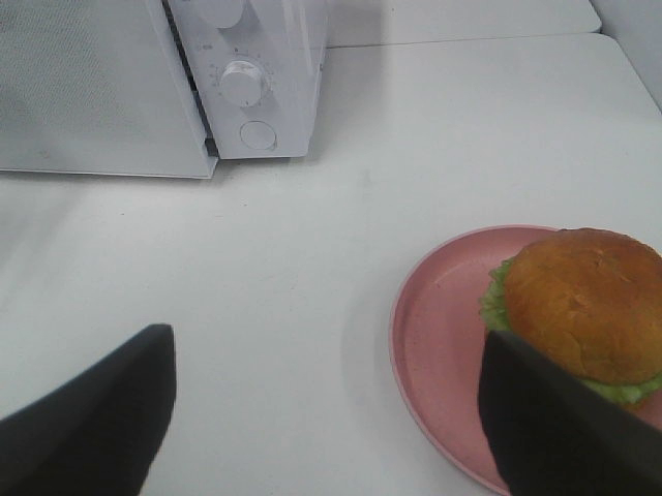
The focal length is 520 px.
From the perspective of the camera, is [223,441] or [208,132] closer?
[223,441]

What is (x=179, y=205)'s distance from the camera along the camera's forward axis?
0.51 m

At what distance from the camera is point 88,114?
487 mm

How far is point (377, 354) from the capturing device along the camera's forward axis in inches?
15.25

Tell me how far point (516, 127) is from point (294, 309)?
0.31 metres

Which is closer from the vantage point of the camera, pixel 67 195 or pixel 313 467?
pixel 313 467

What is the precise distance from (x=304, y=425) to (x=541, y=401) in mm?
290

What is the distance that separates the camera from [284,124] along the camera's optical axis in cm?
49.1

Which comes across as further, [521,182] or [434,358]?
[521,182]

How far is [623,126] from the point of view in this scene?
1.739ft

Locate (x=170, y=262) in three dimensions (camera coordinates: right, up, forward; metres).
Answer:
(-0.144, -0.030, 0.465)

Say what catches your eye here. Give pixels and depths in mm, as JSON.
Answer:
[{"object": "pink plate", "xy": [434, 341], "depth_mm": 383}]

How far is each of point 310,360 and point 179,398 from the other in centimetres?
9.9

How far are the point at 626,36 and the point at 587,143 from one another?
20.5cm

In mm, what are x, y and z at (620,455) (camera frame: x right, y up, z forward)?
(40, -31, 72)

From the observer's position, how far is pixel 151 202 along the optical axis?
521 mm

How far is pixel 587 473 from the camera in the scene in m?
0.08

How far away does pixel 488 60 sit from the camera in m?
0.63
